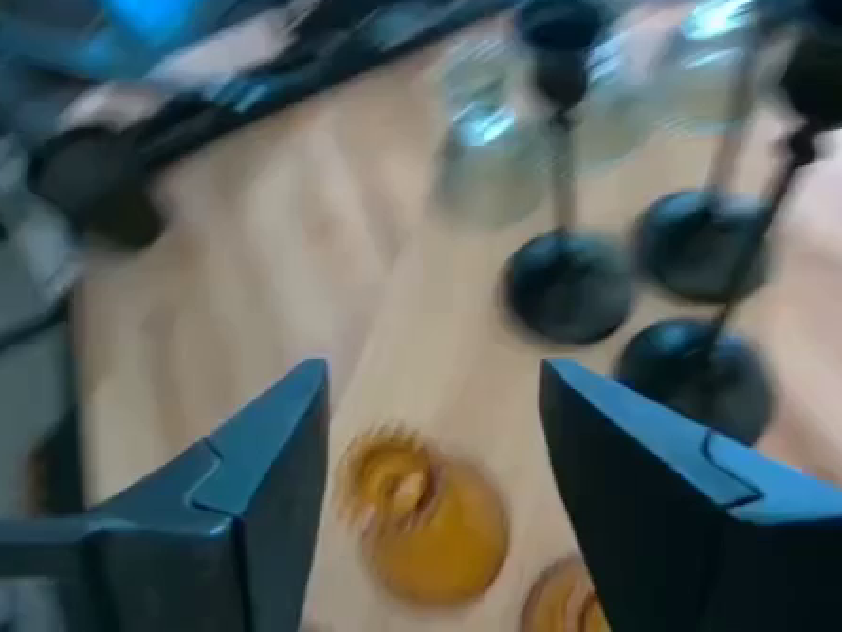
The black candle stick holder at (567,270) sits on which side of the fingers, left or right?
Confirmed: right.
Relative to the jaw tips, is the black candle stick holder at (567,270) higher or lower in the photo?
The black candle stick holder at (567,270) is higher in the photo.
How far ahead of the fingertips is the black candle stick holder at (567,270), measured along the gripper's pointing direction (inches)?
7.7 inches.
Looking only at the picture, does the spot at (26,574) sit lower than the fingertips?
Yes.
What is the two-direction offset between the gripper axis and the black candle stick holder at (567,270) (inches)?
It's 3.0 inches right and 1.7 inches down.
